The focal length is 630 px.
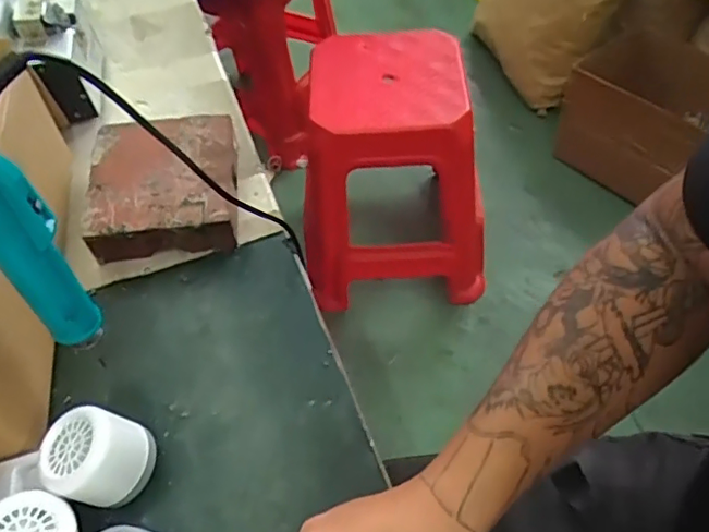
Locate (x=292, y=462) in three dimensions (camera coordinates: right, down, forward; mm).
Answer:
(-46, 145, 469)

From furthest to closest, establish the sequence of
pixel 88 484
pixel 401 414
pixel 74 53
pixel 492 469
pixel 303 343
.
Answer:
pixel 401 414 > pixel 74 53 > pixel 303 343 > pixel 88 484 > pixel 492 469

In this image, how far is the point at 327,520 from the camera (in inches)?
14.35

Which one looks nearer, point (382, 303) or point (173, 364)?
point (173, 364)

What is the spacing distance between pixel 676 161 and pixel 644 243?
1.21 m

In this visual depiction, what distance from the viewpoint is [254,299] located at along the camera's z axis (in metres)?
0.56

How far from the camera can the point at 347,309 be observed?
1400 mm

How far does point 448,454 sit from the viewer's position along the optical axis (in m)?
0.37

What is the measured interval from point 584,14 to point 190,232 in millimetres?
1620

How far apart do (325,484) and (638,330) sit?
0.24 meters

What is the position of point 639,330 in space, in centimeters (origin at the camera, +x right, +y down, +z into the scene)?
(17.1, 3.9, 37.2)

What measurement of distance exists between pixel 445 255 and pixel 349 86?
1.304 feet

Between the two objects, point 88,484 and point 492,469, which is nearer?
point 492,469

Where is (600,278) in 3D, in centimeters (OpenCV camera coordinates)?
(15.4, 0.8, 38.8)

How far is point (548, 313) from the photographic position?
399 millimetres

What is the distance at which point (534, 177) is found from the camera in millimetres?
1564

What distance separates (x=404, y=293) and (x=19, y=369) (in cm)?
100.1

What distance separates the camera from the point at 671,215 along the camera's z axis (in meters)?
0.38

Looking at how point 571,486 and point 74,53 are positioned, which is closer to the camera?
point 571,486

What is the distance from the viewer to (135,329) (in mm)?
542

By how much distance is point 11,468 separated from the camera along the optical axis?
1.478 ft

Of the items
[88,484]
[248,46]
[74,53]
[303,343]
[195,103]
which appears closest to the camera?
[88,484]

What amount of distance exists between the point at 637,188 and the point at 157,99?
3.998 ft
